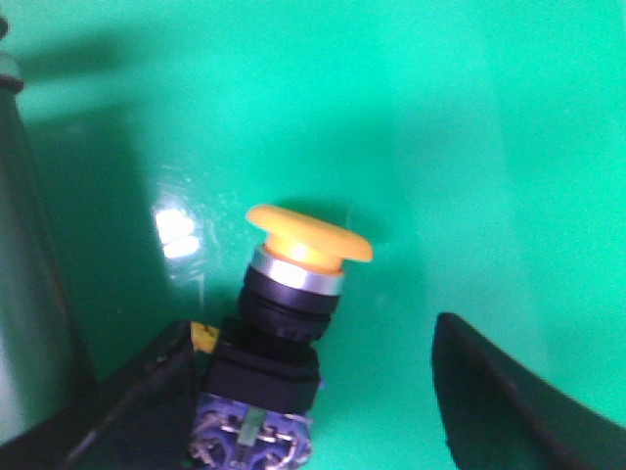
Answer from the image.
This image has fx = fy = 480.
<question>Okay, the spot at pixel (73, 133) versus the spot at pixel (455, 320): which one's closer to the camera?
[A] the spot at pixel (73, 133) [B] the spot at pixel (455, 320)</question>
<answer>[B] the spot at pixel (455, 320)</answer>
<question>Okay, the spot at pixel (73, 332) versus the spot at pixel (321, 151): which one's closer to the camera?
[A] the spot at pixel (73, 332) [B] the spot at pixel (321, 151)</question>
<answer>[A] the spot at pixel (73, 332)</answer>
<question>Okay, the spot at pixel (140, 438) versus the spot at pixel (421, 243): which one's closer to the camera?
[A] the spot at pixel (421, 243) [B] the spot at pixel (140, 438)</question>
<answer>[B] the spot at pixel (140, 438)</answer>
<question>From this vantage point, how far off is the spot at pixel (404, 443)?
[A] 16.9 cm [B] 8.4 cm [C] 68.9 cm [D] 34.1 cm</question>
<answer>[A] 16.9 cm</answer>
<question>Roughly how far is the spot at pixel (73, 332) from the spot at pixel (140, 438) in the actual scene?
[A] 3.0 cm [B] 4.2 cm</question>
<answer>[A] 3.0 cm</answer>
